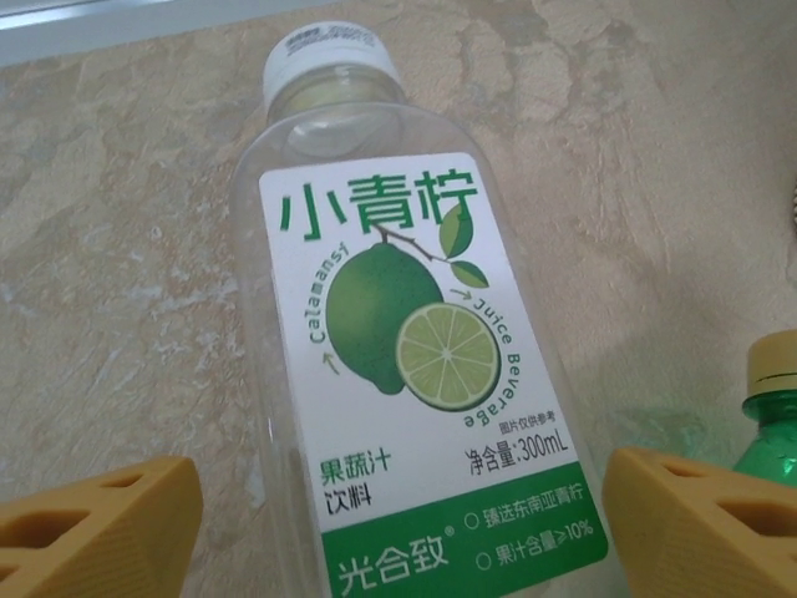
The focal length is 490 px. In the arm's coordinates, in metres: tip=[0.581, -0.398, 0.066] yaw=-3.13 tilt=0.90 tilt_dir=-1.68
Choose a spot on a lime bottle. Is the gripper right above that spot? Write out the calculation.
Lime bottle: at (386, 336)
Where the gripper would land: (397, 473)
Offset right in the picture ≈ -0.004 m
Offset up in the picture ≈ 0.026 m
Picture right, in the arm's axes = (cos(yaw), sin(yaw)) = (cos(-3.13), sin(-3.13)) = (-1.000, -0.012)
Picture up, in the arm's axes = (-sin(yaw), cos(yaw)) = (0.012, -1.000)
Move = offset right × picture right + offset up × picture up = -0.004 × (-1.000, -0.012) + 0.026 × (0.012, -1.000) = (0.004, -0.026) m
Target = tip + move = (0.581, -0.398) + (0.004, -0.026) = (0.585, -0.424) m
Length of the move = √(0.004² + (-0.026)²) = 0.026 m
Lined up (within 0.02 m)? 0.026 ≥ 0.02, so no
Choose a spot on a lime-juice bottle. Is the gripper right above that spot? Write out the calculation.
Lime-juice bottle: at (424, 374)
Where the gripper would land: (397, 473)
Offset right in the picture ≈ 0.004 m
Offset up in the picture ≈ 0.019 m
Picture right, in the arm's axes = (cos(yaw), sin(yaw)) = (cos(-3.13), sin(-3.13)) = (-1.000, -0.012)
Picture up, in the arm's axes = (-sin(yaw), cos(yaw)) = (0.012, -1.000)
Move = offset right × picture right + offset up × picture up = 0.004 × (-1.000, -0.012) + 0.019 × (0.012, -1.000) = (-0.004, -0.019) m
Target = tip + move = (0.581, -0.398) + (-0.004, -0.019) = (0.577, -0.417) m
Length of the move = √((-0.004)² + (-0.019)²) = 0.019 m
Lined up (within 0.02 m)? 0.019 < 0.02, so yes
